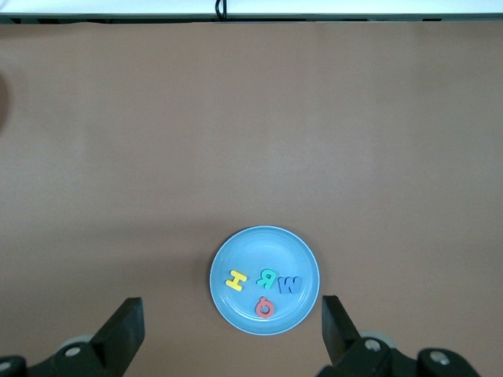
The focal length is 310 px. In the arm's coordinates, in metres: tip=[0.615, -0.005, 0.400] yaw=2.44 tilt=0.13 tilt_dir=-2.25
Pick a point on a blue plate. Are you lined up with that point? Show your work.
Blue plate: at (264, 275)
Where the gripper would land: (246, 225)
Offset right in the image ~ 0.032 m
Offset up in the image ~ -0.091 m
Image right, in the arm's axes = (cos(yaw), sin(yaw)) = (cos(2.44), sin(2.44)) = (-0.764, 0.645)
Image up, in the arm's axes = (-sin(yaw), cos(yaw)) = (-0.645, -0.764)
Move = offset right * image right + offset up * image up = 0.032 * (-0.764, 0.645) + (-0.091) * (-0.645, -0.764) = (0.034, 0.090) m
Target = tip + move = (0.615, -0.005) + (0.034, 0.090) = (0.649, 0.085) m
Distance to move = sqrt(0.034**2 + 0.090**2) = 0.096 m
Lined up (within 0.02 m)? 0.096 >= 0.02, so no
